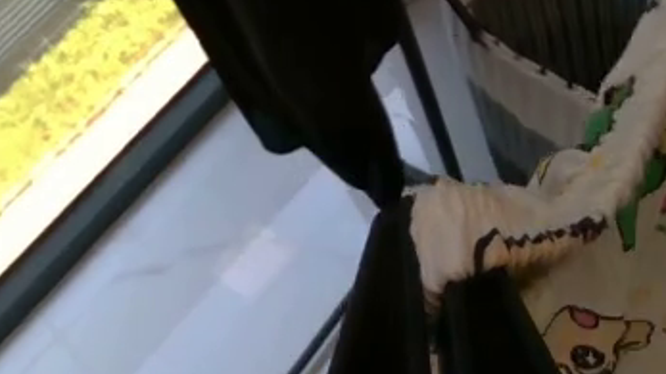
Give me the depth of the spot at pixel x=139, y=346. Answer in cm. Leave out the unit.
99.6
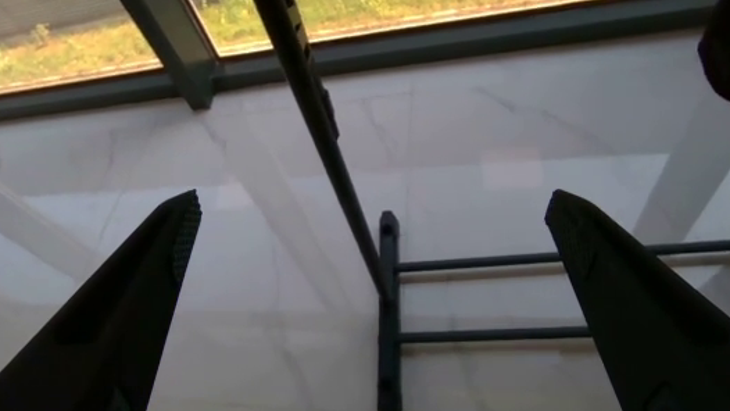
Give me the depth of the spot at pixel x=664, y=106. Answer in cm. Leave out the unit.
87.2
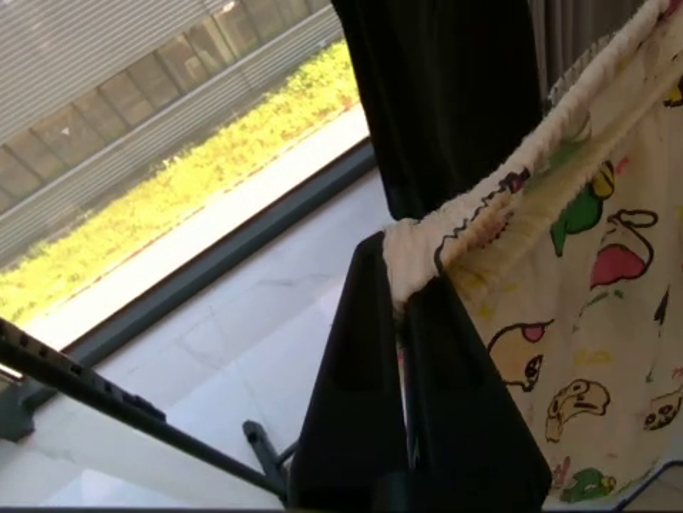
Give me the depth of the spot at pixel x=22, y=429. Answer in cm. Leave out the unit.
103.7
